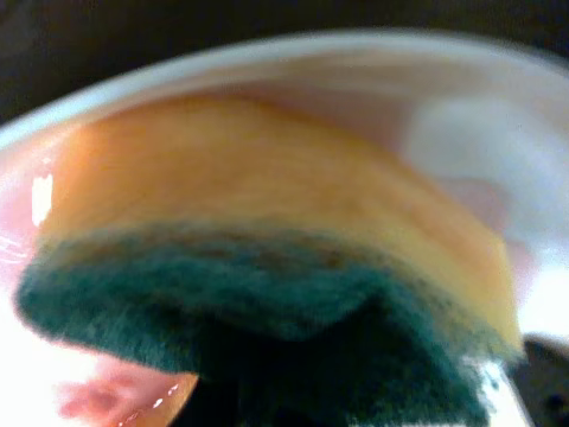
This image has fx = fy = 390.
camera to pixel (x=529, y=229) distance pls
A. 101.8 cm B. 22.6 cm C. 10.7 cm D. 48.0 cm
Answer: C.
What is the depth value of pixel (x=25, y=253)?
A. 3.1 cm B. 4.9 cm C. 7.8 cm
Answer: C.
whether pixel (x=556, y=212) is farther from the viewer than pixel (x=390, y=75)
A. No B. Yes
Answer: B.
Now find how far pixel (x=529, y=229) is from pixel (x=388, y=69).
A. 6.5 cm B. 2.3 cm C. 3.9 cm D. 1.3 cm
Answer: A.
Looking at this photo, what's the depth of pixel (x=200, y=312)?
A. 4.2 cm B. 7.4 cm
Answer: B.
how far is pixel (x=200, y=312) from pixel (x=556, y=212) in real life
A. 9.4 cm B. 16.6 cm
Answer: A.
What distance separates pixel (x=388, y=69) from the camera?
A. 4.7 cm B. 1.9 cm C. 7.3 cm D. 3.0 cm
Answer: C.
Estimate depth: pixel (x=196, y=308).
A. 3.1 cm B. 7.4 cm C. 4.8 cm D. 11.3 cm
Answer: B.
